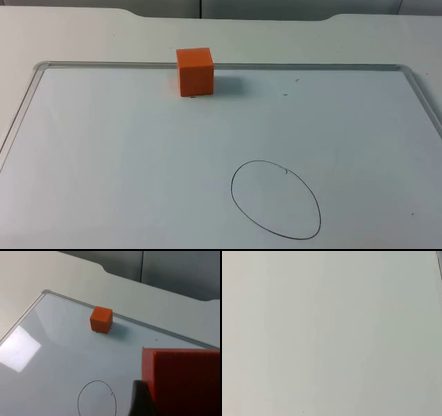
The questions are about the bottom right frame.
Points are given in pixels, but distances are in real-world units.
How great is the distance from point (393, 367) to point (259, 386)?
14.5cm

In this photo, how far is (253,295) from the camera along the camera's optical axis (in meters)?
0.583

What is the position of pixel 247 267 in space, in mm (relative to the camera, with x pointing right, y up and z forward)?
(-114, 90, 623)

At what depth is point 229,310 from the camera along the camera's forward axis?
57.0 centimetres

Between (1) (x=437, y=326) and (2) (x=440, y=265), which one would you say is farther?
(2) (x=440, y=265)

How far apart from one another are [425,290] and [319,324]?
0.448 ft

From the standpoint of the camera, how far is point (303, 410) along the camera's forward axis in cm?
45.5

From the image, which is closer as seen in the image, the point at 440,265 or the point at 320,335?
the point at 320,335

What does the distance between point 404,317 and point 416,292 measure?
0.144ft

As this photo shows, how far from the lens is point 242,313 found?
0.564 meters

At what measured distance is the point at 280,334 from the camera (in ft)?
1.738

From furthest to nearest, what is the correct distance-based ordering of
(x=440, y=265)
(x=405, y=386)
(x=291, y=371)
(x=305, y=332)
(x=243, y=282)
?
(x=243, y=282)
(x=440, y=265)
(x=305, y=332)
(x=291, y=371)
(x=405, y=386)

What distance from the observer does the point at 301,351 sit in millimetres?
508

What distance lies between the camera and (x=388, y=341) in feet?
1.635

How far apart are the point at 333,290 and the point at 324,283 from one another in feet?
0.064

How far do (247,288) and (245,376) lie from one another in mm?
144

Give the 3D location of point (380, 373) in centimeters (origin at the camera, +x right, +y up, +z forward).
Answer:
(5.1, -4.2, 47.1)

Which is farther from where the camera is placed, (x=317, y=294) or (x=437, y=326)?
(x=317, y=294)

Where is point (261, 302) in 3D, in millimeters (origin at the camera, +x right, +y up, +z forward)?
(-87, 38, 571)

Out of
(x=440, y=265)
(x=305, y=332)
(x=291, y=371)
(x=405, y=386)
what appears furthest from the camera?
(x=440, y=265)

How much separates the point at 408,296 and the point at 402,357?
95 millimetres

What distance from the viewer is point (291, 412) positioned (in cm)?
45.5

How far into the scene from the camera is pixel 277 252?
0.637m
